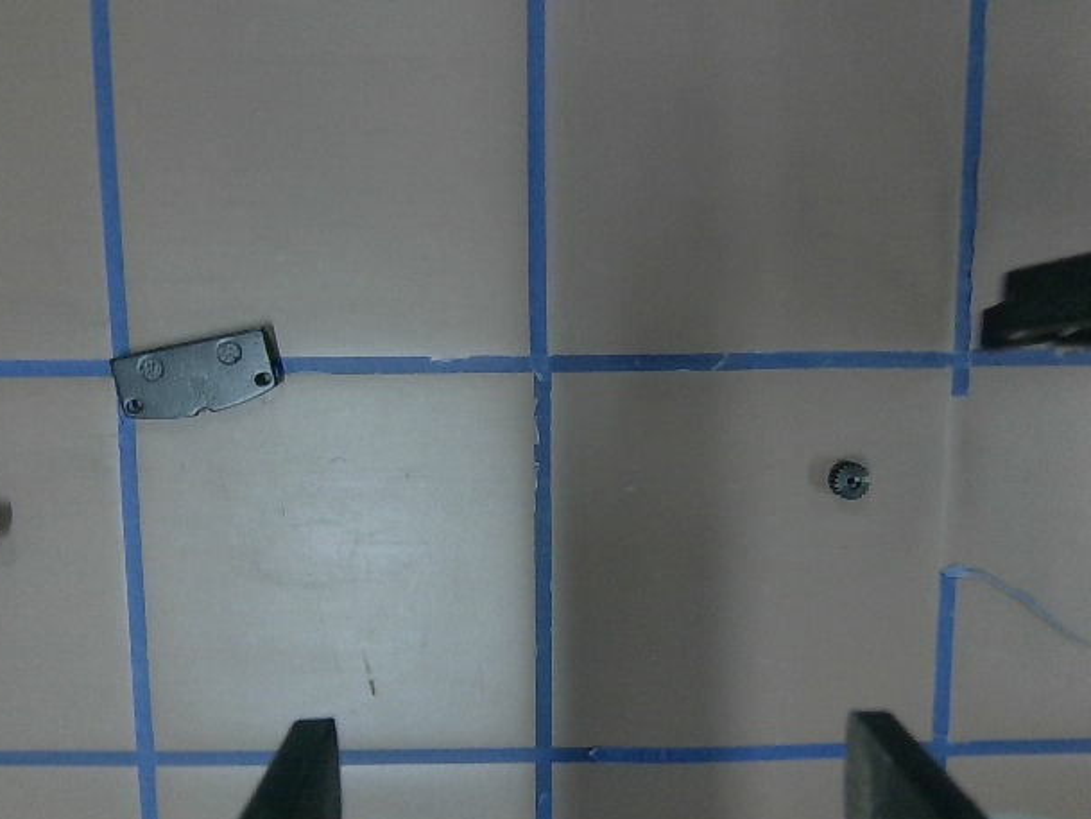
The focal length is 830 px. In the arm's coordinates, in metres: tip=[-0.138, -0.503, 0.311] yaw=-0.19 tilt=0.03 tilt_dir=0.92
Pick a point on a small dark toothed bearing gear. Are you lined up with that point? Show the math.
Small dark toothed bearing gear: pixel (850, 479)
Spot straight below the gripper: (541, 481)
Error right in the picture ≈ 0.180 m
Error up in the picture ≈ -0.002 m
Picture right, in the arm's axes = (cos(yaw), sin(yaw)) = (cos(-0.19), sin(-0.19)) = (0.982, -0.189)
Picture up, in the arm's axes = (-sin(yaw), cos(yaw)) = (0.189, 0.982)
Move = error right × picture right + error up × picture up = 0.180 × (0.982, -0.189) + (-0.002) × (0.189, 0.982) = (0.176, -0.036) m
Target = tip + move = (-0.138, -0.503) + (0.176, -0.036) = (0.038, -0.539) m
Distance to move = √(0.176² + (-0.036)²) = 0.180 m
Lined up (within 0.02 m)? 0.180 ≥ 0.02, so no
